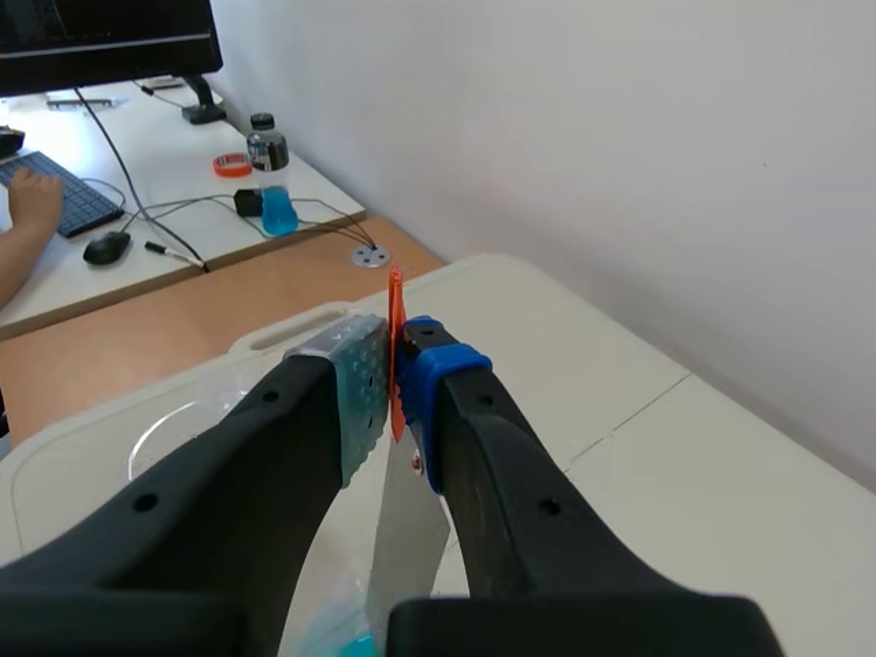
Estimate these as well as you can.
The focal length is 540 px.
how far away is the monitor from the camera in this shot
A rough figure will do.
1.10 m

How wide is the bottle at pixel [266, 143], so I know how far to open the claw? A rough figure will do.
0.06 m

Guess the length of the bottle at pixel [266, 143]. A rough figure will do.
0.13 m

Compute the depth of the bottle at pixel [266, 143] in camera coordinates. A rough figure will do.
0.93 m

